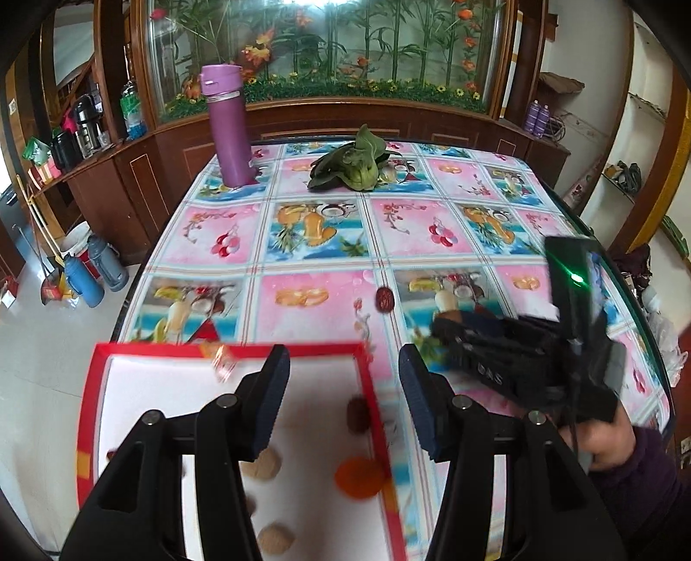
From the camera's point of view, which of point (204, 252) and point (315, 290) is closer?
point (315, 290)

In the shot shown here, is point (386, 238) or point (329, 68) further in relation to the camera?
point (329, 68)

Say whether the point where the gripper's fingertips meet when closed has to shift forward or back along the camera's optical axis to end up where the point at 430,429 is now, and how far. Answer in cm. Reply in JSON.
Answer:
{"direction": "back", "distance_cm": 6.5}

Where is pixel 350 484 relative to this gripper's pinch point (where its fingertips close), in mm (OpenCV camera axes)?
(6, 94, 5)

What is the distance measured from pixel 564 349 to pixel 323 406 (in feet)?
0.578

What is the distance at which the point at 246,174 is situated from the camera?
0.406 meters

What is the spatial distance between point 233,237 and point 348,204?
0.170 m

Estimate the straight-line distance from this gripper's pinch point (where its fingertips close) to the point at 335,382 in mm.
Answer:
91

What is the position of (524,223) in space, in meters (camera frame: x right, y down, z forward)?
(0.326, -0.109, 0.385)

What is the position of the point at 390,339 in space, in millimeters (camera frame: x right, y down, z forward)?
(45, 51, 241)

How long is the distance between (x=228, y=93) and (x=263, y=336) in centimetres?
34.6

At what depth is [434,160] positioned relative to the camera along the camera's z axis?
1.591 ft

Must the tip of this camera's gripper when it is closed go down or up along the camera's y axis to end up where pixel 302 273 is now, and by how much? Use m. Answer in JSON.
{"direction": "up", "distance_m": 0.046}

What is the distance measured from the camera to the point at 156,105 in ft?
2.685

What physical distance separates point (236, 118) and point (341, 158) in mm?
183

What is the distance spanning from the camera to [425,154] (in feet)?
1.623

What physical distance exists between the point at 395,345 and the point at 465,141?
1.393m

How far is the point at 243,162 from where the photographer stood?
15.34 inches

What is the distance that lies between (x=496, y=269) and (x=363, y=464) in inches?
11.10

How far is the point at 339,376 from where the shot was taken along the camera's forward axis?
213 millimetres

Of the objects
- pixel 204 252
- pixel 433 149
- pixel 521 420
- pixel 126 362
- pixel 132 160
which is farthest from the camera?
pixel 132 160

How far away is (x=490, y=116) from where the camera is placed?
3.532 feet

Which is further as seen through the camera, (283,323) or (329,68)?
(329,68)

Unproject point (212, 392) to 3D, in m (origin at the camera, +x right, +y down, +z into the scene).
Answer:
(-0.108, 0.090, 0.189)

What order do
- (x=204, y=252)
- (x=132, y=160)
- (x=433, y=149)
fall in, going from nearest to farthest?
(x=204, y=252)
(x=433, y=149)
(x=132, y=160)

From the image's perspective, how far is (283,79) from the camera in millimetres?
933

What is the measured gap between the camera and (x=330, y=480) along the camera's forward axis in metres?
0.155
